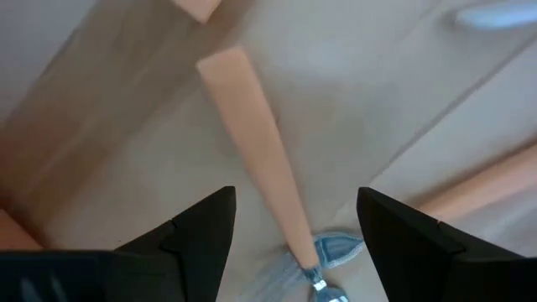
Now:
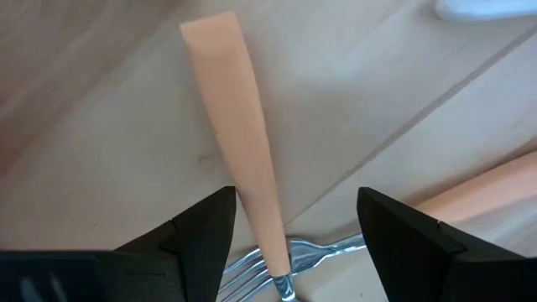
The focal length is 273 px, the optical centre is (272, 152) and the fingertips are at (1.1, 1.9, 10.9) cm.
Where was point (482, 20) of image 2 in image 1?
[495, 29]
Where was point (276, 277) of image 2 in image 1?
[304, 268]
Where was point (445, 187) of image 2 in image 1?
[459, 180]
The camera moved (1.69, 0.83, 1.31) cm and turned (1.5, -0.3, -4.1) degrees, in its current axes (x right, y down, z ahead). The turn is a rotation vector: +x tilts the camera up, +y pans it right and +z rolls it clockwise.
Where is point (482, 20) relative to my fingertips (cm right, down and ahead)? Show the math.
Match in image 1: (495, 29)
Lens distortion: small
Without the rotation = (495, 29) rotated by (-1.5, 0.3, 4.1) degrees = (503, 53)
Disparity in y = 53 − 20 = 33 px
Pixels from centre = 53 − 152 = -99 px
Depth = (focal length × move down − pixels from centre × move ahead) / disparity = (273 × 0.83 − (-99) × 1.31) / 33 = (226.59 − (-129.69)) / 33 = 356.28 / 33 = 10.8 cm
Right of the camera = (x − centre x) × depth / focal length = (482 − 272) × 10.8 / 273 = 8.3 cm
Down from the camera = (y − centre y) × depth / focal length = (20 − 152) × 10.8 / 273 = -5.2 cm
Offset = (right, down, depth) − fingertips = (8.3, -5.2, 10.8) − (1.1, 1.9, 10.9) = (7.2, -7.1, -0.1) cm
Would closing now pinch that exact spot? no
